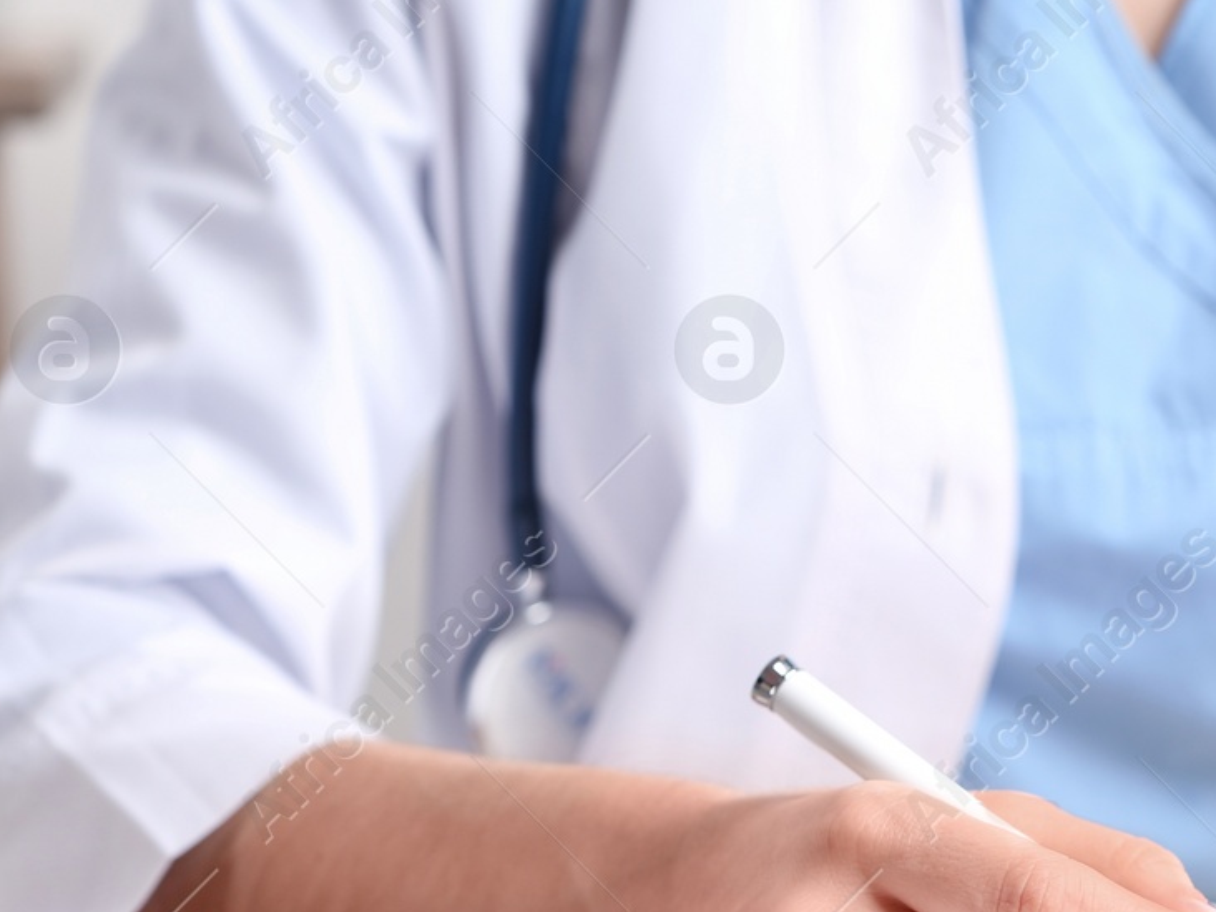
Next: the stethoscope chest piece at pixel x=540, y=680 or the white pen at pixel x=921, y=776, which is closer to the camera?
the white pen
